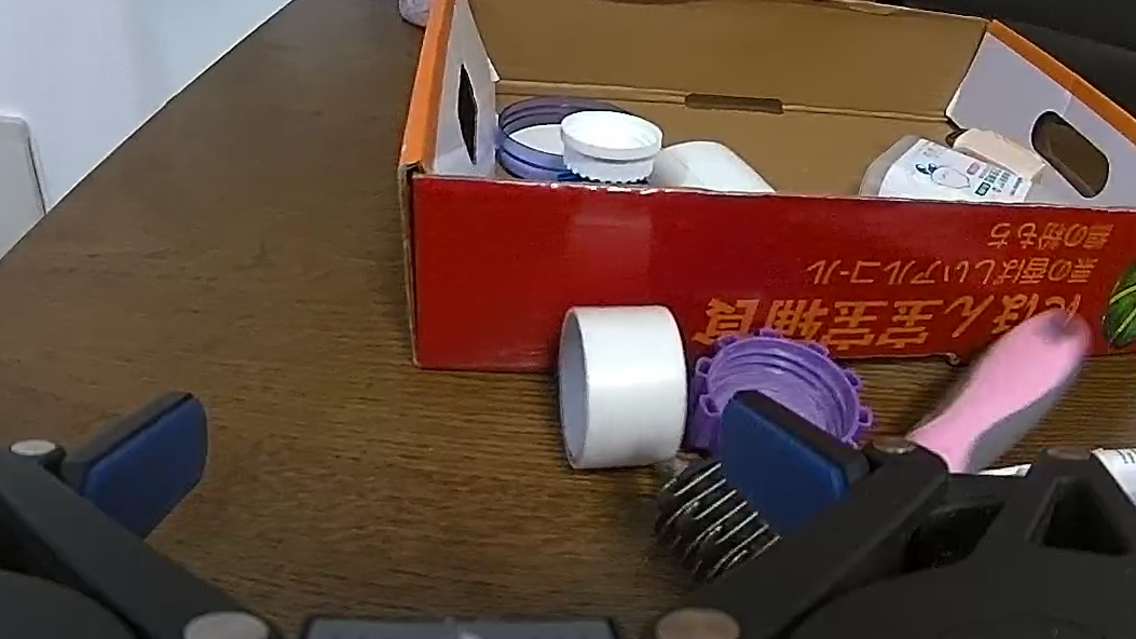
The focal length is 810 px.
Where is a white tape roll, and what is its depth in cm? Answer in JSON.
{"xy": [621, 358], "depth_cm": 19.4}
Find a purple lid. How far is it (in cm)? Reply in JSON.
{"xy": [795, 374], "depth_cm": 21.8}
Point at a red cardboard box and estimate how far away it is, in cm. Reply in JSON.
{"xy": [807, 85], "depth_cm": 43.1}
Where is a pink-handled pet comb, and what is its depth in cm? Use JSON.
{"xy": [1029, 368], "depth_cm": 21.1}
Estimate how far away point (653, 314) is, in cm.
20.5
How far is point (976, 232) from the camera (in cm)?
21.3
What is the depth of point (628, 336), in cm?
19.8
